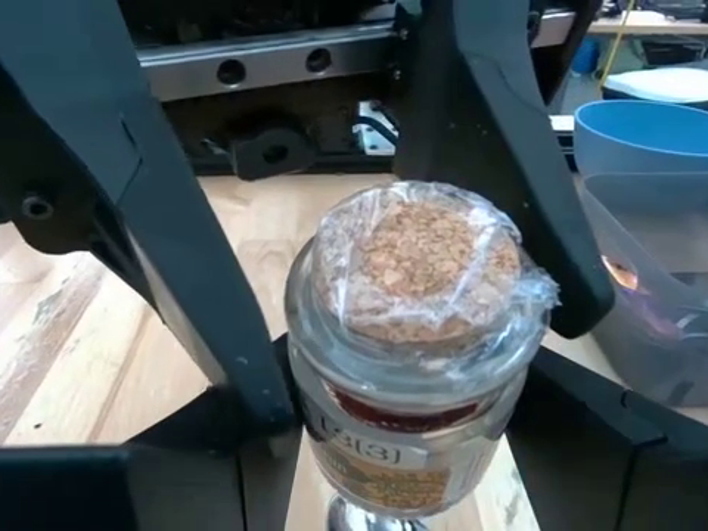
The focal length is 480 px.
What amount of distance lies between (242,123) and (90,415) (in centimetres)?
22.4

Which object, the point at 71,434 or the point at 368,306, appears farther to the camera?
the point at 71,434

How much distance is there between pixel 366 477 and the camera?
0.080 meters

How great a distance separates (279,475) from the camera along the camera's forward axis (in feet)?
0.256

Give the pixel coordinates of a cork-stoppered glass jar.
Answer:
(412, 354)

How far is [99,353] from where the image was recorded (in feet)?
0.986

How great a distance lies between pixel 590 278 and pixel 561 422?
0.079 feet

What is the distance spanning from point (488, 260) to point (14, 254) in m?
0.447

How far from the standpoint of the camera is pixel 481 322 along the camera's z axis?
0.059 meters

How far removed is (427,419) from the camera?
0.065 m

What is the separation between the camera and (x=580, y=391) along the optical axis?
0.073 metres

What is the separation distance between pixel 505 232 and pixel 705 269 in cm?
40.0

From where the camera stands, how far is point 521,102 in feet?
0.290

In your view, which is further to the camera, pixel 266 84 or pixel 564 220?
pixel 266 84

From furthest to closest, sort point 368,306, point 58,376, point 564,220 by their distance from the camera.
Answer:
point 58,376
point 564,220
point 368,306

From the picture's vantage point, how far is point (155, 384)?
0.922 ft

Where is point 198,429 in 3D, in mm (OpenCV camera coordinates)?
(-20, 21, 62)

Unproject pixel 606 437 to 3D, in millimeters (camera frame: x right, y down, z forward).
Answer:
(34, 23, 63)
